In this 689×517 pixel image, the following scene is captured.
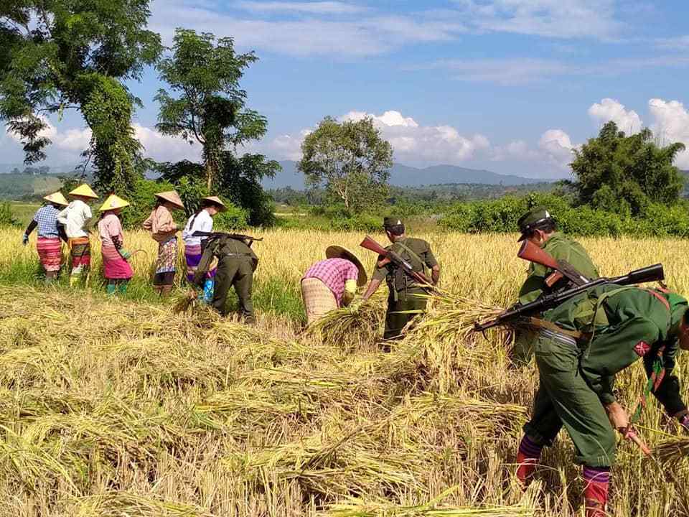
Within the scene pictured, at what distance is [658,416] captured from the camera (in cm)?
364

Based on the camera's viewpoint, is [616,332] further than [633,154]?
No

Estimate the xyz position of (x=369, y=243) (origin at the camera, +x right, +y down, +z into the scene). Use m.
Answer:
(0.23, -0.14, 5.17)

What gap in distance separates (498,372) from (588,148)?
28.1m

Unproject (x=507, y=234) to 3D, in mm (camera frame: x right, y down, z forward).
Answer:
(4883, -719, 17375)

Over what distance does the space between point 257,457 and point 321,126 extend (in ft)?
129

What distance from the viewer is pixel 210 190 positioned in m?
25.9

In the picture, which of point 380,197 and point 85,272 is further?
point 380,197

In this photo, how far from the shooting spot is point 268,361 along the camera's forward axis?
4816 millimetres

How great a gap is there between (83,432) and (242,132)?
78.3ft

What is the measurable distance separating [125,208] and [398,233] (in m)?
20.6

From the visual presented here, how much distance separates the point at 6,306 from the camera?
645 centimetres

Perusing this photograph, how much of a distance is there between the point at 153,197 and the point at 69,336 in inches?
784

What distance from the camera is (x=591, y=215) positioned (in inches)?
763

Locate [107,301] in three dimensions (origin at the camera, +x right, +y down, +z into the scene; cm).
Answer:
(-295, 53, 722)

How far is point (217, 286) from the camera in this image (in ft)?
20.7

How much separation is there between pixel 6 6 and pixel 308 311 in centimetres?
2496

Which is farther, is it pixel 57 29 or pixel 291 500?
pixel 57 29

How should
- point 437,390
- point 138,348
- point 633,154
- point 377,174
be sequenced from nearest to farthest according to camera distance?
point 437,390 < point 138,348 < point 633,154 < point 377,174

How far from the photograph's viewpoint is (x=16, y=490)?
2844 millimetres

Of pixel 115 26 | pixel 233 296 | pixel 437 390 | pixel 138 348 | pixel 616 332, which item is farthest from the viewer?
pixel 115 26

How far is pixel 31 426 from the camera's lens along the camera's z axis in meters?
3.35

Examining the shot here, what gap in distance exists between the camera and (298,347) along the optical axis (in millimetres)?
5102
